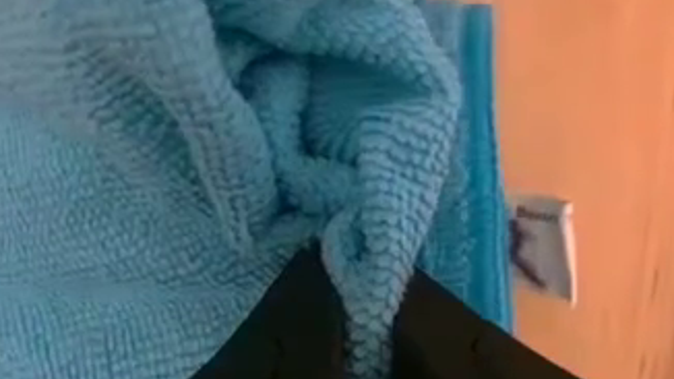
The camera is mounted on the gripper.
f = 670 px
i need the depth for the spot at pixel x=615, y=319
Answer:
155 mm
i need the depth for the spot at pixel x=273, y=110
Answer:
111 mm
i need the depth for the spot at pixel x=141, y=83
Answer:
101 mm
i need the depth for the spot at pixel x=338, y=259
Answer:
95 mm
